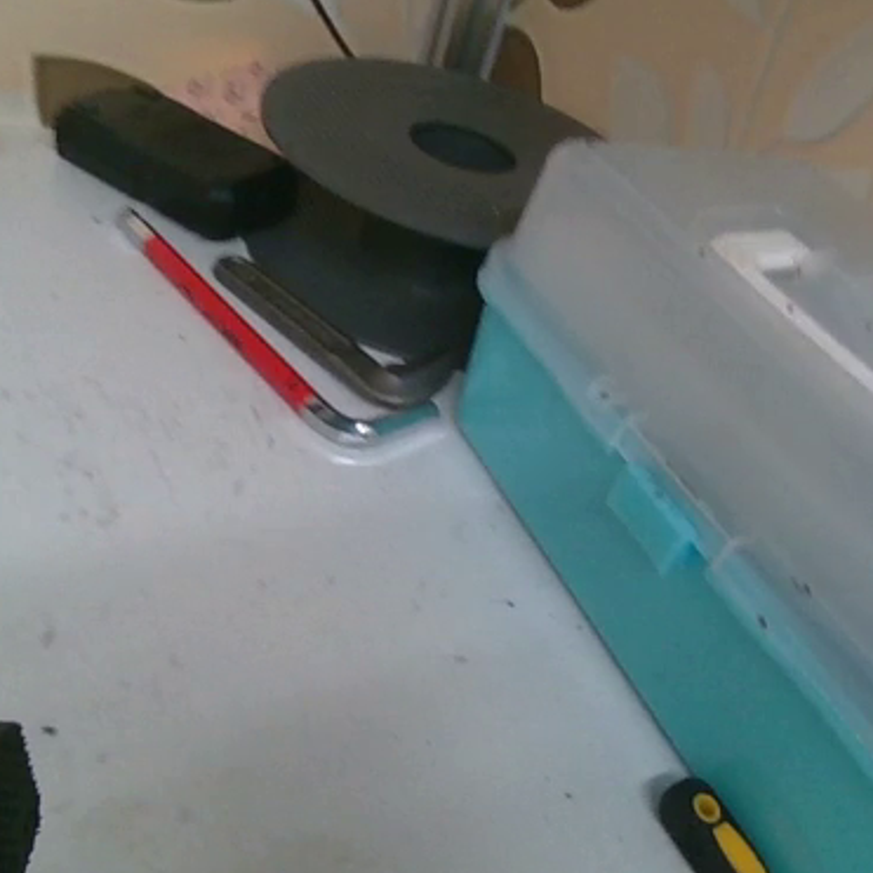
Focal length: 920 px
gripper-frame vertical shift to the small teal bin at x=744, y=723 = down by 5 in
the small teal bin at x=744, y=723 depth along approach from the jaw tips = 5 in
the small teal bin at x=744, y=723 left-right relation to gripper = right
